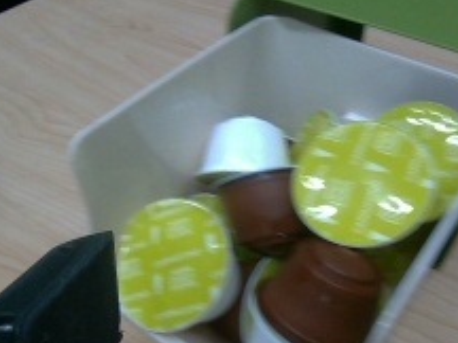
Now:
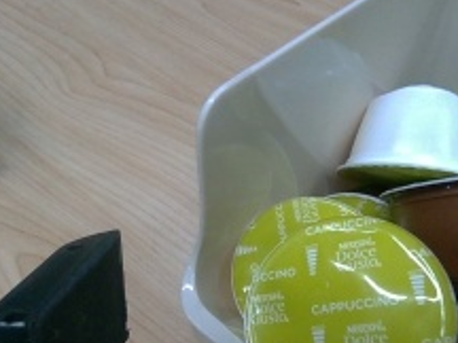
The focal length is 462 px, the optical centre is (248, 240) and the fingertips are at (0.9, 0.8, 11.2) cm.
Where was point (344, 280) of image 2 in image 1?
[172, 243]
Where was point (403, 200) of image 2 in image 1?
[222, 192]
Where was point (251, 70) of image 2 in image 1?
[117, 111]
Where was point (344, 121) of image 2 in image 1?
[196, 143]
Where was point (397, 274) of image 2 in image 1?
[200, 235]
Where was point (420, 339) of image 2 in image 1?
[209, 272]
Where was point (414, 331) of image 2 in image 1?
[206, 267]
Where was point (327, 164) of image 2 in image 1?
[188, 174]
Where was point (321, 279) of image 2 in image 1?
[159, 245]
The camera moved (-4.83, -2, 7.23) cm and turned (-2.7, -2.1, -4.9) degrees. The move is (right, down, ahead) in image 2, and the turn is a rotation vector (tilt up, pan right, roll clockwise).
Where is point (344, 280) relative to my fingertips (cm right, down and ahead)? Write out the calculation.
In image 1: (172, 243)
Lens distortion: small
Corrected for the turn = (172, 243) rotated by (2.7, 2.1, 4.9) degrees = (190, 216)
Disparity in x = 190 - 344 = -154 px
Pixels from centre = 190 - 248 = -58 px
Depth = (focal length × move right - pixels from centre × move ahead) / disparity = (462 × (-4.83) - (-58) × 7.23) / (-154) = (-2231.46 - (-419.34)) / (-154) = -1812.12 / (-154) = 11.8 cm
Right of the camera = (x - centre x) × depth / focal length = (344 - 248) × 11.8 / 462 = 2.5 cm
Down from the camera = (y - centre y) × depth / focal length = (280 - 240) × 11.8 / 462 = 1.0 cm
From the fingertips = (right, down, depth) - fingertips = (2.5, 1.0, 11.8) - (0.9, 0.8, 11.2) = (1.6, 0.2, 0.6) cm
Between the fingers? yes
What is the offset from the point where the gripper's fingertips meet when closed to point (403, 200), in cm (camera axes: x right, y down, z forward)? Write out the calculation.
In image 1: (222, 192)
Lens distortion: small
Corrected for the turn = (222, 192) rotated by (2.7, 2.1, 4.9) degrees = (244, 169)
Disparity in x = 244 - 403 = -159 px
Pixels from centre = 244 - 248 = -4 px
Depth = (focal length × move right - pixels from centre × move ahead) / disparity = (462 × (-4.83) - (-4) × 7.23) / (-159) = (-2231.46 - (-28.92)) / (-159) = -2202.54 / (-159) = 13.9 cm
Right of the camera = (x - centre x) × depth / focal length = (403 - 248) × 13.9 / 462 = 4.7 cm
Down from the camera = (y - centre y) × depth / focal length = (200 - 240) × 13.9 / 462 = -1.2 cm
From the fingertips = (right, down, depth) - fingertips = (4.7, -1.2, 13.9) - (0.9, 0.8, 11.2) = (3.8, -2.0, 2.7) cm
Between the fingers? no
